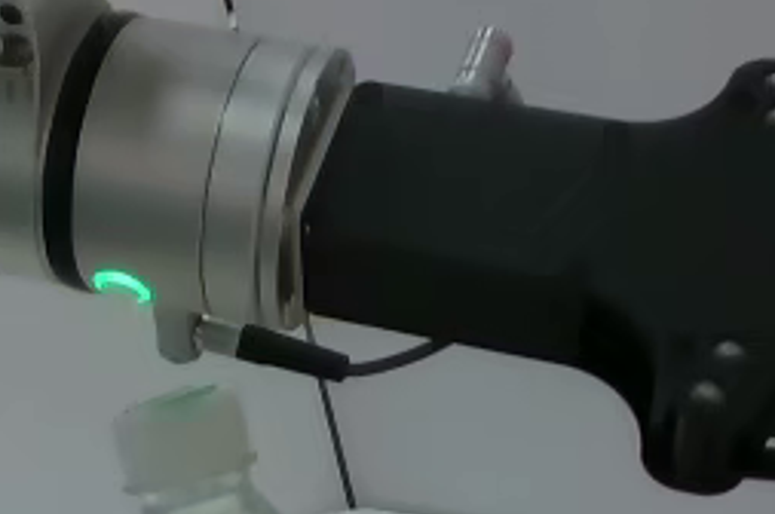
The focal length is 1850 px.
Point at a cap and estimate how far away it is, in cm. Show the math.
Location: (182, 439)
Opposite edges: (121, 453), (243, 422)
Size in the image = sqrt((243 - 121)**2 + (453 - 422)**2) = 126 px
Real size ~ 2.9 cm
Depth = focal length * real size / size in the image = 1850 * 2.9 / 126 = 42.6 cm
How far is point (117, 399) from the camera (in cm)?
100.1
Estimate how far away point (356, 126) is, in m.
0.37
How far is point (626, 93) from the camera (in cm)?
76.5
